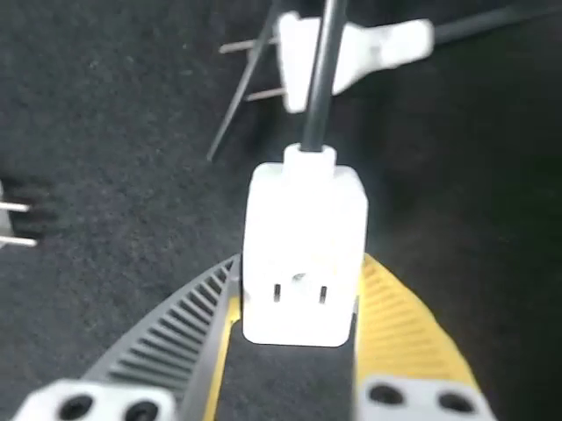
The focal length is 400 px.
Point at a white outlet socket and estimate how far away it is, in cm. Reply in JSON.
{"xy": [303, 219], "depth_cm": 9.7}
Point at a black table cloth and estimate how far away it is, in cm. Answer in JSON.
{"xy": [114, 105], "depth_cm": 11.6}
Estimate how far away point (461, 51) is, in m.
0.108
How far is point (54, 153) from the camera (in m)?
0.122
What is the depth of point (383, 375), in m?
0.074
